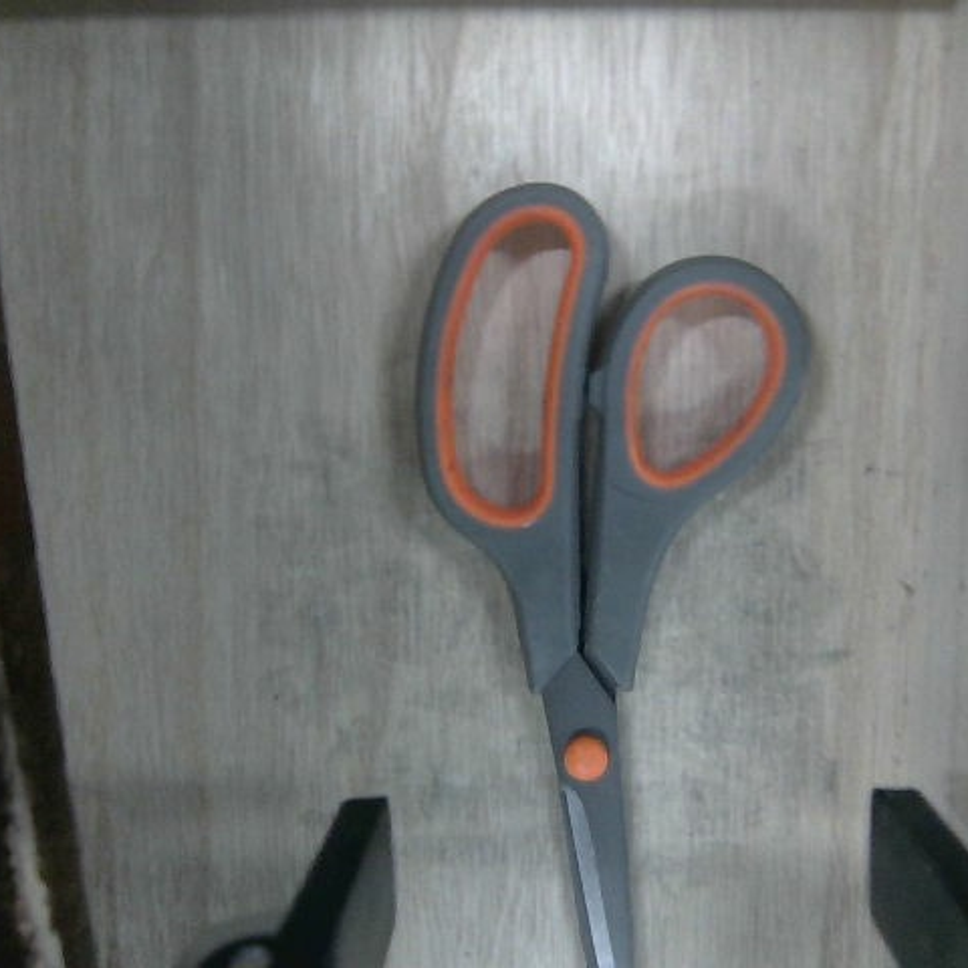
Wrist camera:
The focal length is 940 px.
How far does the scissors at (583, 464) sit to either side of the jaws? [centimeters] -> 0.6 cm left
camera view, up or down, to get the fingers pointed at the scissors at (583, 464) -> Up
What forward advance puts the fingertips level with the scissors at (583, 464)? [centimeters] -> 5.2 cm
